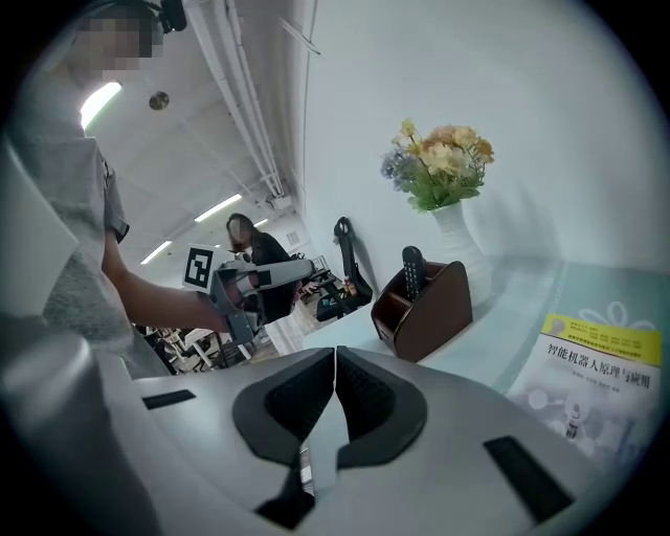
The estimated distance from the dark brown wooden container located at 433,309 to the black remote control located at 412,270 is 65 mm.
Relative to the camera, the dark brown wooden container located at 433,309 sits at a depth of 205 mm.
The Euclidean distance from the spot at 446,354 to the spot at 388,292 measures 146 mm.
